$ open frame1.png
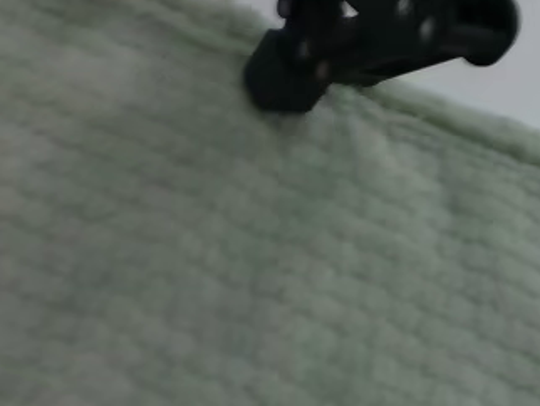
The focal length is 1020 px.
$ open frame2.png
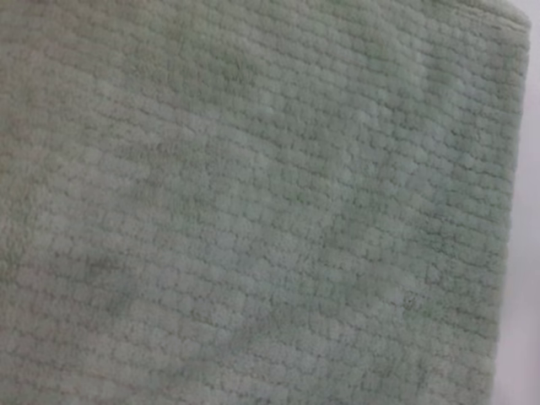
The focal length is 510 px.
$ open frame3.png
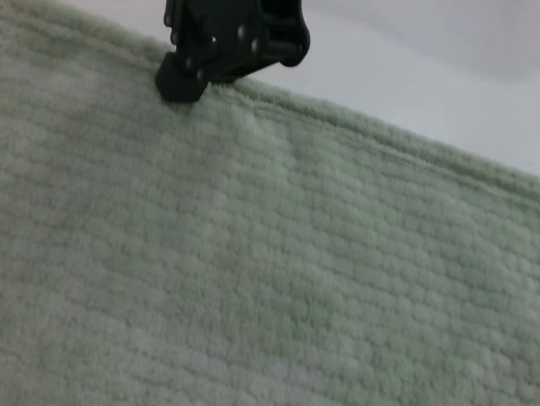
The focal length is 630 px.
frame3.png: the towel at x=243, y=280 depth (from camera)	261 mm
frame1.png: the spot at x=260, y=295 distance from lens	263 mm
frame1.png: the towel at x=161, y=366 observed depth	246 mm
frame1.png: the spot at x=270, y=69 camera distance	271 mm
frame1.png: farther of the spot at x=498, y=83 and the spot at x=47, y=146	The spot at x=498, y=83
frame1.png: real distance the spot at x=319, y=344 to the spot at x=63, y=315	65 mm
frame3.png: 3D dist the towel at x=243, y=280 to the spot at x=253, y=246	17 mm
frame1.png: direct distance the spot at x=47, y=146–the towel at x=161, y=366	70 mm
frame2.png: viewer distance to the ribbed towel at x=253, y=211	257 mm
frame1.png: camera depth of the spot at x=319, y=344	260 mm
